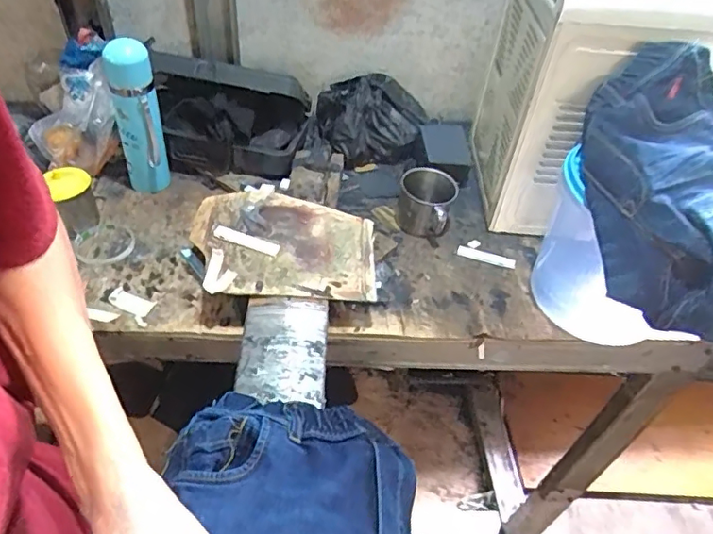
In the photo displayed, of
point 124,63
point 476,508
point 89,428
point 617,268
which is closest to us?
point 89,428

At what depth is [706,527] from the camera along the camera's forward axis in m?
1.468

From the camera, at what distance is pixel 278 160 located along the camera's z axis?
855 millimetres

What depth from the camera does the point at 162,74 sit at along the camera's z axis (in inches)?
32.34

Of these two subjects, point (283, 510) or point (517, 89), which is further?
point (517, 89)

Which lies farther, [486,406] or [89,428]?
[486,406]

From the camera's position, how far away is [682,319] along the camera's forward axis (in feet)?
1.814

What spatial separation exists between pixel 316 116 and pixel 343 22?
6.84 inches

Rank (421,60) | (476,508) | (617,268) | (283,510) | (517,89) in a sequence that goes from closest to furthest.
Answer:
(283,510)
(617,268)
(517,89)
(421,60)
(476,508)

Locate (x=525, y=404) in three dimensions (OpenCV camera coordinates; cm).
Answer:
(44.6, 36.5, 149.1)

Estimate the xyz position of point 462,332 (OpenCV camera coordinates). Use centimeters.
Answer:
(13.7, 8.6, 72.7)

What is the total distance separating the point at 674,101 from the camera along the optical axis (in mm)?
647

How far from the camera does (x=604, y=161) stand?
0.606 metres

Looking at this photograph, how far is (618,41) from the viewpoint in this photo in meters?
0.656

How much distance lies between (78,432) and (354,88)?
2.365ft

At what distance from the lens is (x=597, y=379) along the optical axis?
65.35 inches

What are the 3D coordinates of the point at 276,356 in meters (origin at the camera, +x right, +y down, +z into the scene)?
(-0.090, 0.100, 0.609)

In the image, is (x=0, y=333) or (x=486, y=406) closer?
(x=0, y=333)

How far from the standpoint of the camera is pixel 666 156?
590 millimetres

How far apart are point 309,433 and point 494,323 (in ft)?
1.066

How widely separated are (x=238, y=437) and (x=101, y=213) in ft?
1.619

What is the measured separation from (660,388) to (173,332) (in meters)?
0.713

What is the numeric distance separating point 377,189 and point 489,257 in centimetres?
21.6
